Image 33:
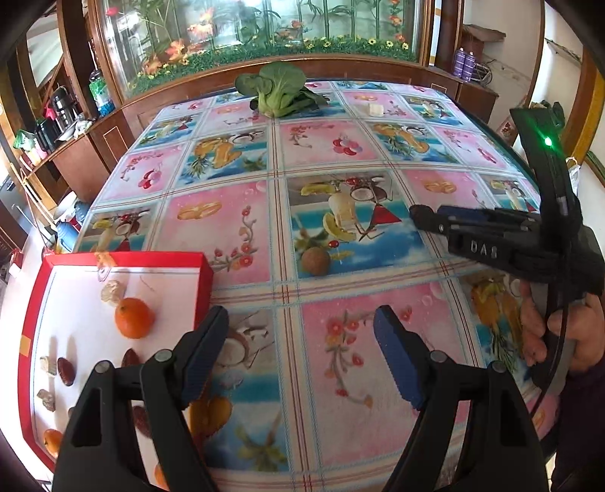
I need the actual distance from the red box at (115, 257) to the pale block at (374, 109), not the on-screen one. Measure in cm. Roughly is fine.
43 centimeters
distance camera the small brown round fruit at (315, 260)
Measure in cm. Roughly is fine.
18 centimeters
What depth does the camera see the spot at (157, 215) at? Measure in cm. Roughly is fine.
24 centimeters
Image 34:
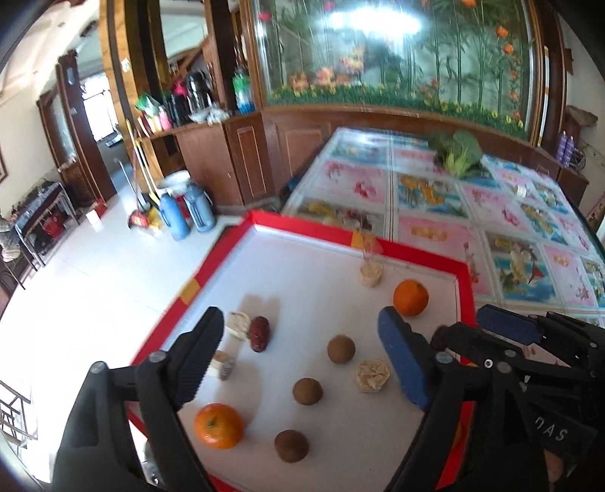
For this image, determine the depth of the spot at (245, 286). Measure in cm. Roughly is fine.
23 centimeters
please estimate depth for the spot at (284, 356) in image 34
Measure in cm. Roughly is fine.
18 centimeters
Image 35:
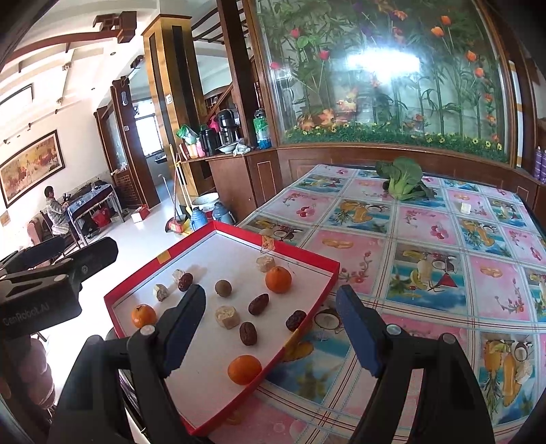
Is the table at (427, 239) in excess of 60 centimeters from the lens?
no
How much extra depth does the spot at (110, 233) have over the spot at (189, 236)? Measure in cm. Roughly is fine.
227 centimeters
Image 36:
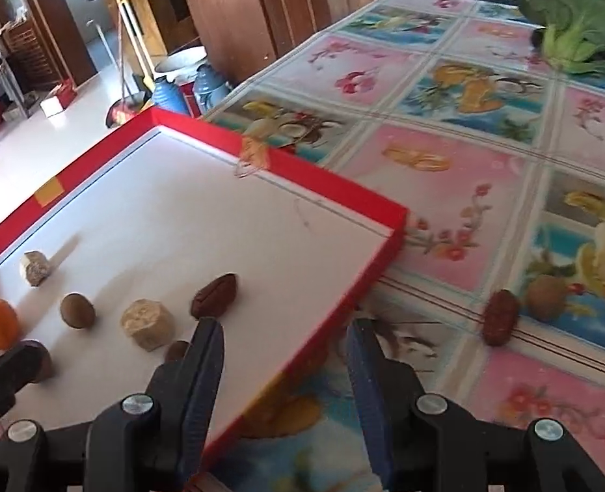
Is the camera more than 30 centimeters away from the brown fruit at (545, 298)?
no
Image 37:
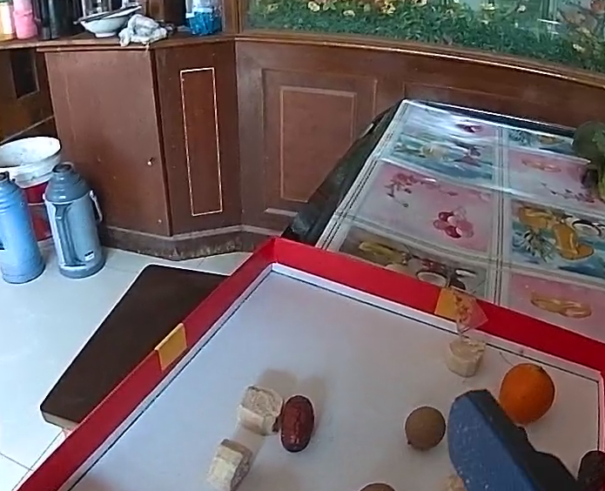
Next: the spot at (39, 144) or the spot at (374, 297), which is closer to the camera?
the spot at (374, 297)
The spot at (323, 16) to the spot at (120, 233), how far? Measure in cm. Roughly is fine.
97 centimeters
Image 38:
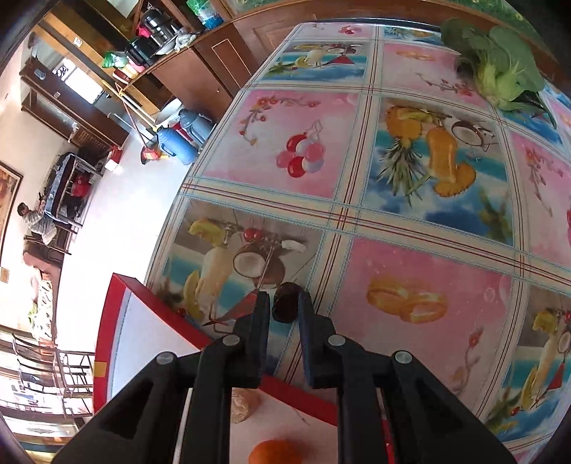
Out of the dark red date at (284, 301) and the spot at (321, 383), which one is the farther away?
the dark red date at (284, 301)
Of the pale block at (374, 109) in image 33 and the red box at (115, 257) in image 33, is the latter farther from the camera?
no
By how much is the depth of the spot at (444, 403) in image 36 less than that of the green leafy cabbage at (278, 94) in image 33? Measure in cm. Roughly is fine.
24 centimeters
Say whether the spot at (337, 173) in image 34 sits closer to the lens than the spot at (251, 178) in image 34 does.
yes
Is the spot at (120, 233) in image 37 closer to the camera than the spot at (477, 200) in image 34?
no
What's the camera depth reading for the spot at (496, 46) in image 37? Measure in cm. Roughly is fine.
133 centimeters
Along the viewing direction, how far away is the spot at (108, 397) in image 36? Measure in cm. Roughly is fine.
19 centimeters
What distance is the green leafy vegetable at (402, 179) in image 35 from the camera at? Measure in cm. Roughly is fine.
41 centimeters
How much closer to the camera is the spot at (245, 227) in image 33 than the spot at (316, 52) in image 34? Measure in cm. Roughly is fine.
73 centimeters
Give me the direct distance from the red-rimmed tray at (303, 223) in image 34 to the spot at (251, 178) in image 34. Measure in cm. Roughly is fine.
134 centimeters
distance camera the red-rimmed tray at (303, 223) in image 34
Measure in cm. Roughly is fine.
26 centimeters
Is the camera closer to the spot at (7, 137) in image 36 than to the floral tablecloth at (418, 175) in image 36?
no
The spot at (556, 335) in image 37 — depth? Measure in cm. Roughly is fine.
32 centimeters
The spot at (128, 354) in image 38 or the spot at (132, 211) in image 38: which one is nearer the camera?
the spot at (128, 354) in image 38
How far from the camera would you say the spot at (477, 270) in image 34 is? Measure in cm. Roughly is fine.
23 centimeters
